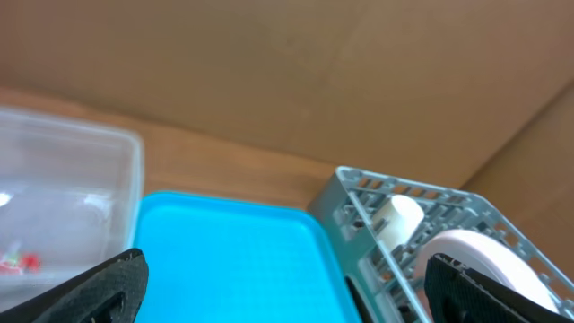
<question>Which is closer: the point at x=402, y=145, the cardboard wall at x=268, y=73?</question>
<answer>The cardboard wall at x=268, y=73</answer>
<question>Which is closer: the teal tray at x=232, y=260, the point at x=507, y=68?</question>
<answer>The teal tray at x=232, y=260</answer>
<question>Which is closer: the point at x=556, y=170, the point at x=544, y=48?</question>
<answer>The point at x=544, y=48</answer>
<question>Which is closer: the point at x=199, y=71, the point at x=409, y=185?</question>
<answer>The point at x=199, y=71</answer>
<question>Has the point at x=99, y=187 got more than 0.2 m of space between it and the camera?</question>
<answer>Yes</answer>
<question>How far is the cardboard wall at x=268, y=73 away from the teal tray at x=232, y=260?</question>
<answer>~0.350 m</answer>
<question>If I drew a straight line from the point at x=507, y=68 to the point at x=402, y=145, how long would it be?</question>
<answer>~0.301 m</answer>
